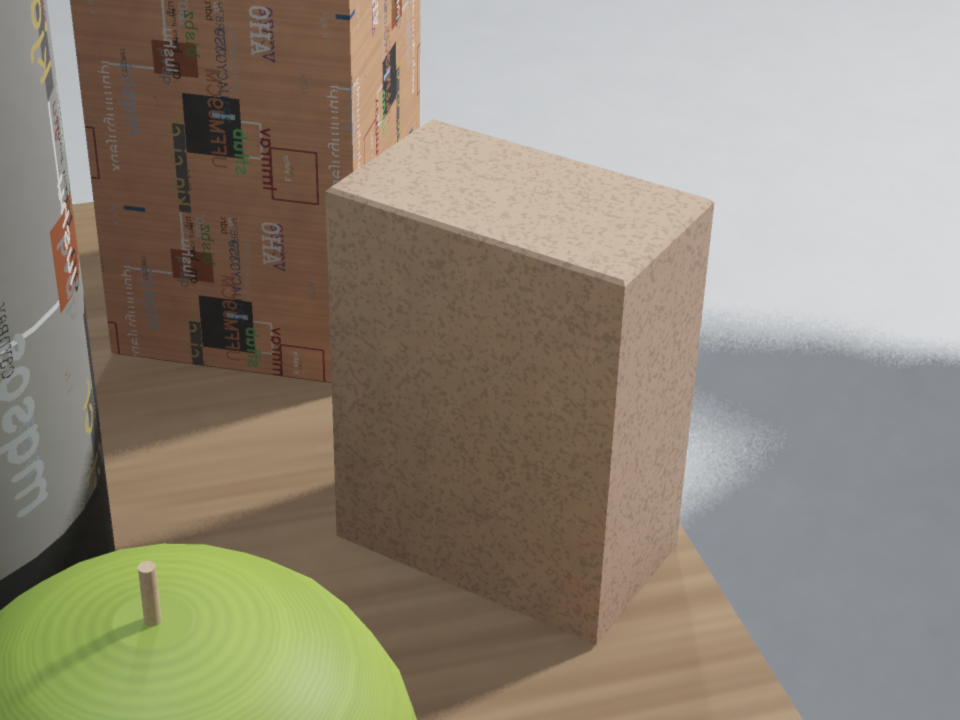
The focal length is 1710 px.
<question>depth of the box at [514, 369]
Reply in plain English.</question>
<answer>The camera is separated from the box at [514, 369] by 12.8 inches.</answer>
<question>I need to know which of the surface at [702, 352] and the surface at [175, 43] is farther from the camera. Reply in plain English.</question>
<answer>Of the surface at [702, 352] and the surface at [175, 43], the more remote from the camera is the surface at [702, 352].</answer>
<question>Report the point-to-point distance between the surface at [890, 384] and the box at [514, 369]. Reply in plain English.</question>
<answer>The box at [514, 369] lies at a distance from the surface at [890, 384] of about 51.5 inches.</answer>
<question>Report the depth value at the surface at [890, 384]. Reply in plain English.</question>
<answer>The distance from the camera to the surface at [890, 384] is 62.2 inches.</answer>
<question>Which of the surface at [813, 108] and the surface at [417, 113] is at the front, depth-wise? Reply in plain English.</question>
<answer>Of the surface at [813, 108] and the surface at [417, 113], nearest the camera position is the surface at [417, 113].</answer>
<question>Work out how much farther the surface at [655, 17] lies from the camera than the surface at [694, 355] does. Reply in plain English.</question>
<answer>With the surface at [694, 355] set to zero depth, the surface at [655, 17] sits at 77.0 inches.</answer>
